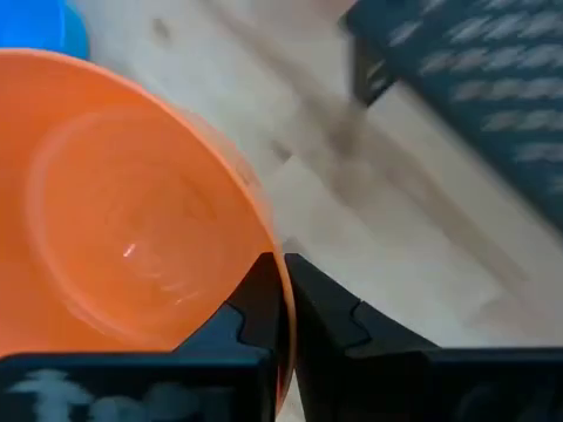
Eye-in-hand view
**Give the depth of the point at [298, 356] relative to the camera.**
It's roughly 9 cm from the lens.

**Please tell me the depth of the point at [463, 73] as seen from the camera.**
Its depth is about 15 cm.

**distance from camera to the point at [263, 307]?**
Estimated at 7 cm.

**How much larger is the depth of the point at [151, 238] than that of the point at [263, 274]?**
I'd say 5 cm.

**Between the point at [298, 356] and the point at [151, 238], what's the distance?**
Best guess: 7 cm.

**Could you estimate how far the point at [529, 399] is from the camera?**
The point at [529, 399] sits about 4 cm away.

